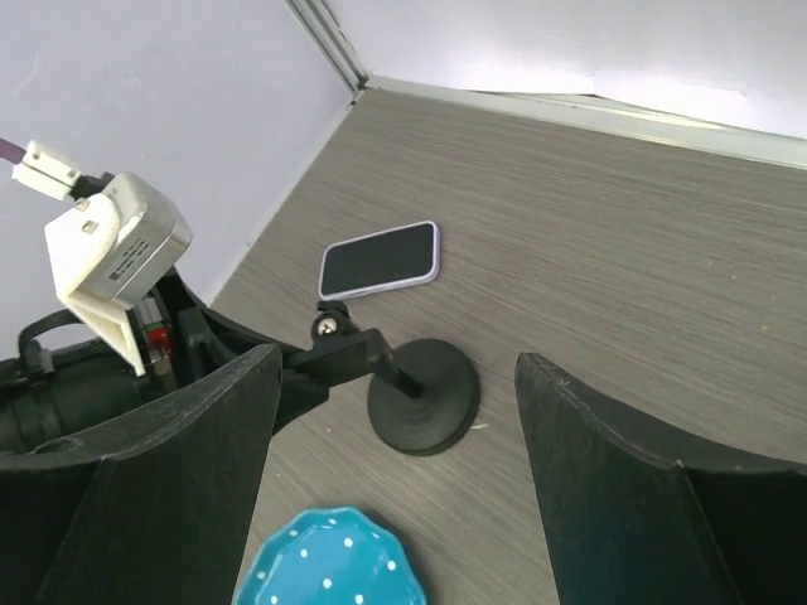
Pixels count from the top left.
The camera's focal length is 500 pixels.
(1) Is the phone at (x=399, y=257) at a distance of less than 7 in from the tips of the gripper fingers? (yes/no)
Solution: no
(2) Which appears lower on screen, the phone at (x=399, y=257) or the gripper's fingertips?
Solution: the gripper's fingertips
